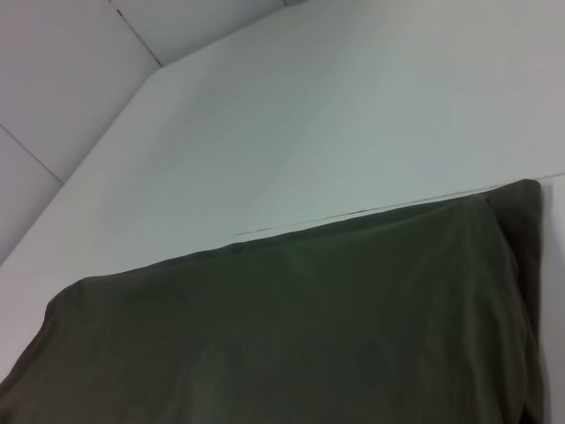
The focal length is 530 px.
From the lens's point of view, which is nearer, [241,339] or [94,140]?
[241,339]

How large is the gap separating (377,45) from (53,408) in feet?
1.814

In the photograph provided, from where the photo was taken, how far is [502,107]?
45.9 cm

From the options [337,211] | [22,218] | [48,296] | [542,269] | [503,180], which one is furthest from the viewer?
[22,218]

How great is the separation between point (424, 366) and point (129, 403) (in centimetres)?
27.1

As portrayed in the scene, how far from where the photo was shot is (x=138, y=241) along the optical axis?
684mm

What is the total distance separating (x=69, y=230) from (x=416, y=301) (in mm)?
664

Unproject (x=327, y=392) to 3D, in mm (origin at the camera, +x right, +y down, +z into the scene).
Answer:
(26, 118, 353)

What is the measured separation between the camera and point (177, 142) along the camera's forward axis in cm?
85.6

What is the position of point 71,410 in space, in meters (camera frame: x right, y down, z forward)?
(-0.203, 0.185, 0.506)

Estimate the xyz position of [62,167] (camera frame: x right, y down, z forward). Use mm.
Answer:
(-443, -90, 1060)

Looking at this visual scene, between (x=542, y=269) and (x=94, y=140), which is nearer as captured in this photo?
(x=542, y=269)

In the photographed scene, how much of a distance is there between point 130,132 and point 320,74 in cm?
47.2

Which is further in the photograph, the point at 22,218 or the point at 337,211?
the point at 22,218

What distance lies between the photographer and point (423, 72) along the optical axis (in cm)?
57.4

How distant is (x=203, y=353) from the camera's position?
0.454 m

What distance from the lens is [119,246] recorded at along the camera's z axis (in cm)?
70.6

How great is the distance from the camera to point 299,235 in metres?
0.492

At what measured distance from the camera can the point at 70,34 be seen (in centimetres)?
108.9

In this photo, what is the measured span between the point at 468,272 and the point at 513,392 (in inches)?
3.15

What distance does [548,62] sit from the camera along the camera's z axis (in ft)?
1.532

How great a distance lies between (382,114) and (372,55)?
0.150 metres

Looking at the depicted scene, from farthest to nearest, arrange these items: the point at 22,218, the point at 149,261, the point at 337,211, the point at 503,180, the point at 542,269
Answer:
the point at 22,218, the point at 149,261, the point at 337,211, the point at 503,180, the point at 542,269
